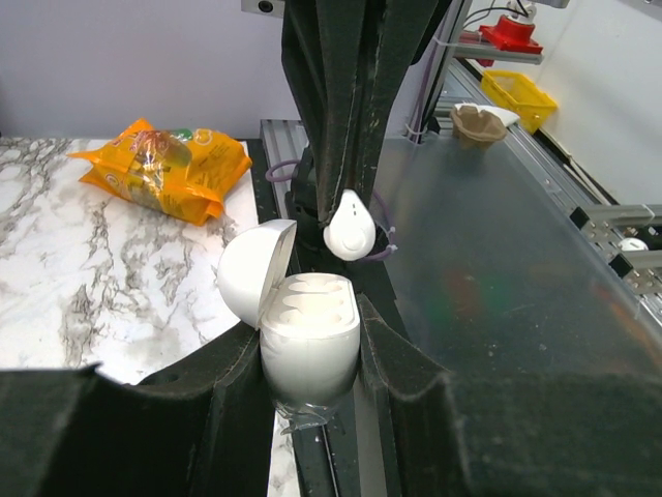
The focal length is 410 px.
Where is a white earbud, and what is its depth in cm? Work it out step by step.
Position in the image: (350, 235)
Edge pixels: (339, 256), (364, 206)
Size in the image = √((364 − 339)² + (256 − 206)²) = 56 px
Physical size ≈ 1.9 cm
Distance = focal length × physical size / size in the image = 410 × 1.9 / 56 = 13.9 cm
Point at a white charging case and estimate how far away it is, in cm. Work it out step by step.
Position in the image: (304, 315)
Edge pixels: (254, 228), (341, 395)
Size in the image = √((341 − 254)² + (395 − 228)²) = 188 px
Physical size ≈ 4.8 cm
Distance = focal length × physical size / size in the image = 410 × 4.8 / 188 = 10.5 cm
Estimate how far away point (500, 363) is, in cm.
48.1
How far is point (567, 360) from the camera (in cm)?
50.2
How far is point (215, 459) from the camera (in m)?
0.07
